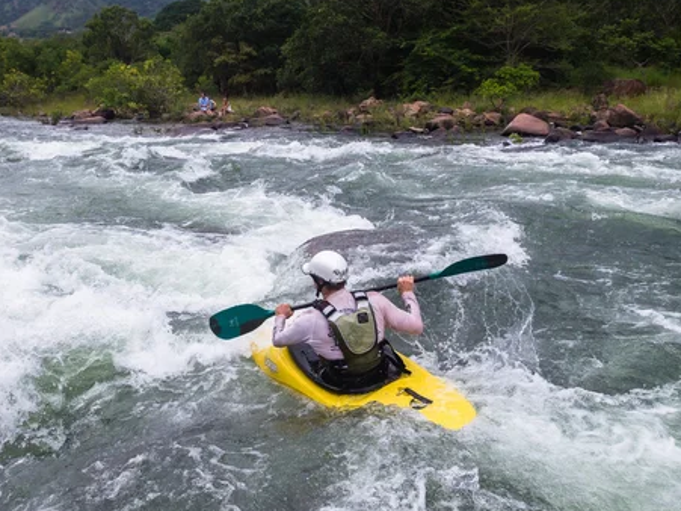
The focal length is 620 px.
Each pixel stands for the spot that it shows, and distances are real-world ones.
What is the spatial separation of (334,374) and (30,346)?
2.46 metres

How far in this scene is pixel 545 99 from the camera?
1703 centimetres

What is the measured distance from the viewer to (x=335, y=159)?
40.0 feet

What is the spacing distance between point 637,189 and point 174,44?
27.8 meters

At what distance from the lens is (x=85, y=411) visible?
12.9 ft

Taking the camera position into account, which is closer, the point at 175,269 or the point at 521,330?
the point at 521,330

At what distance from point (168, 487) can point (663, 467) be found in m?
2.57

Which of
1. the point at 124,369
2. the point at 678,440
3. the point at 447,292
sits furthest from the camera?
the point at 447,292

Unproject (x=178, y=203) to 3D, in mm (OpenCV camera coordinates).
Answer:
(-2410, -777, 9155)

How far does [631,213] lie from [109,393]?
6.43m

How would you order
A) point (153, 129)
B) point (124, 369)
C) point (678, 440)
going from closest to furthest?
point (678, 440)
point (124, 369)
point (153, 129)

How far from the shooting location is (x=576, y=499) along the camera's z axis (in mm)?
3065

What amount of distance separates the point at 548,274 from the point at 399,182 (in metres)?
4.47

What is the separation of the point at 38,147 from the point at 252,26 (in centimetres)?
1215

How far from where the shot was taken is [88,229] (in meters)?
7.77

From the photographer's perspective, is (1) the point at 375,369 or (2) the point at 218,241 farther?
(2) the point at 218,241

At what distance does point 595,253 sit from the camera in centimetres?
655

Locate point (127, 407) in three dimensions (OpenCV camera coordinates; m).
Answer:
(-1.39, 0.99, 3.99)

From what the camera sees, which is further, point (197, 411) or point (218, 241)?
point (218, 241)

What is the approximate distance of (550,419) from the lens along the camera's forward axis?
3706 mm

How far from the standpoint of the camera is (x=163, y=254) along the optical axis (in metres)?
6.73

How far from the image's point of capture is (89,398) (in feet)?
13.4

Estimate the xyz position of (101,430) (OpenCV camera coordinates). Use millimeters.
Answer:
(-1471, 1075, 3761)
